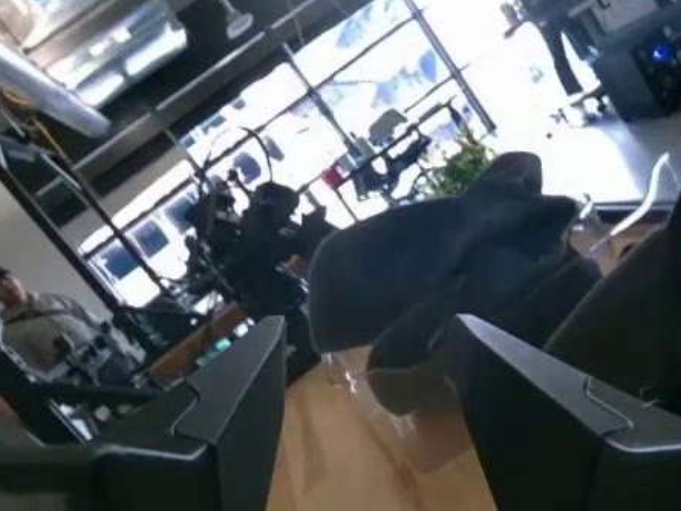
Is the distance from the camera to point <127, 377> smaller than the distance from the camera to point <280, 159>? yes
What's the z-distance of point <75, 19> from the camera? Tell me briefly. The depth is 3.15m.
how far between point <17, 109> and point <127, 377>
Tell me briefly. roughly 3.09m
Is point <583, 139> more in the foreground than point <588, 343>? no
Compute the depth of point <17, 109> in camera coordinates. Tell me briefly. The depth is 3.79m.
